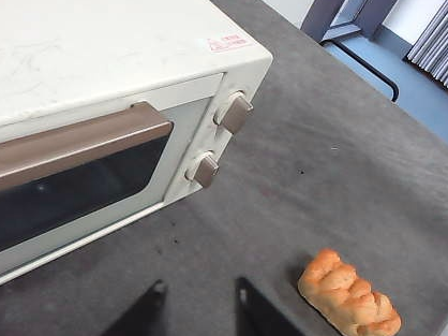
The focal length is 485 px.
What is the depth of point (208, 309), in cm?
46.8
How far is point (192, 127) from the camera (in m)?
0.422
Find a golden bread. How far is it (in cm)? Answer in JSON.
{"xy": [348, 297], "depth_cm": 48.5}
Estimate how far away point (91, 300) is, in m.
0.429
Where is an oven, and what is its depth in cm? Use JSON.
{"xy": [12, 58], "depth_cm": 28.7}
